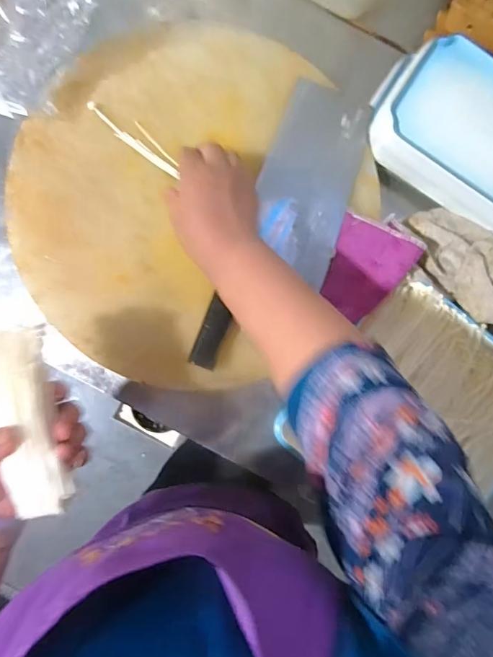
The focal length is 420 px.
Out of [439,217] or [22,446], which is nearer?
[22,446]

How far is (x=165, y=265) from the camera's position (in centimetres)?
46.0

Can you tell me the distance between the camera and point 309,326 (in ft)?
1.06

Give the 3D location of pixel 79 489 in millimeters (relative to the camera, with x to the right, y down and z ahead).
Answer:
(-490, 474, 1213)

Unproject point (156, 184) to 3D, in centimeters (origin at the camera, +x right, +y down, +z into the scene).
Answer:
(-9.9, -15.8, 47.1)

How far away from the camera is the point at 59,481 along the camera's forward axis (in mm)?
320

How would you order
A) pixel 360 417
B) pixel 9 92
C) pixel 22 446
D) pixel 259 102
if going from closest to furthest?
pixel 360 417 → pixel 22 446 → pixel 9 92 → pixel 259 102

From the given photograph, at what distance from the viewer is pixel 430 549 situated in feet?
0.71

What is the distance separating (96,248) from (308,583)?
383 mm

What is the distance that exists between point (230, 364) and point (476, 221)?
0.34 metres

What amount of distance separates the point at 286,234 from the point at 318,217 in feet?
0.14

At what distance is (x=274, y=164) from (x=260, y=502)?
53.9cm

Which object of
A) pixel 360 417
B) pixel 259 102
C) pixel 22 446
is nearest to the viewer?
pixel 360 417

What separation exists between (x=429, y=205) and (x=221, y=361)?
32.1 cm

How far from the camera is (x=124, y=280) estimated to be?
0.46m

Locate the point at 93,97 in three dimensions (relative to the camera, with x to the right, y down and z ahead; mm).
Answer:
(-168, -251, 471)

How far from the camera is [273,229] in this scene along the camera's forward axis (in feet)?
1.53

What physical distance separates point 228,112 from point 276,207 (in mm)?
124

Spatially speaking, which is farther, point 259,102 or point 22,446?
point 259,102

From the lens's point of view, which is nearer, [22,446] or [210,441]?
[22,446]

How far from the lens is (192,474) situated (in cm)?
115.3

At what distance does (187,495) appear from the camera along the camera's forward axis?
2.561 feet

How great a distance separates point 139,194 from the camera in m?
0.47
